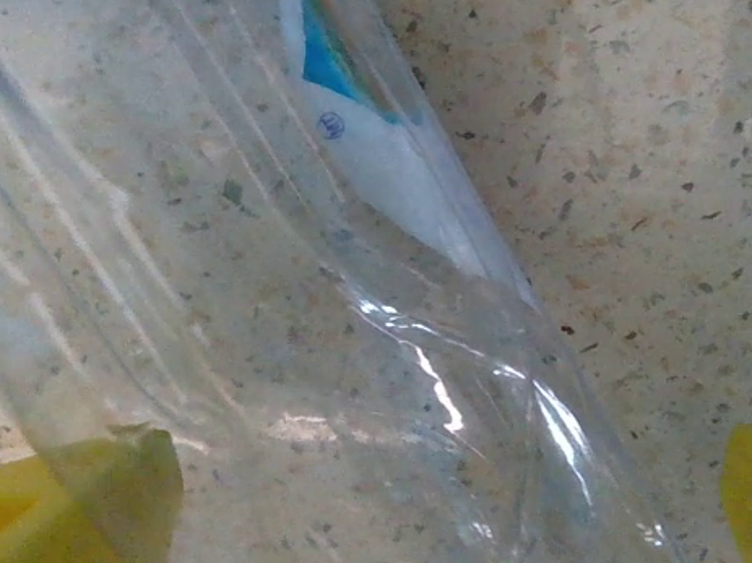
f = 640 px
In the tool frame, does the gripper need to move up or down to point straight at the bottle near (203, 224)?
Up.
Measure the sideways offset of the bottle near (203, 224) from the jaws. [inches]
1.6 in left.
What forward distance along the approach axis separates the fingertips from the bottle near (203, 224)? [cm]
Roughly 2.5 cm.
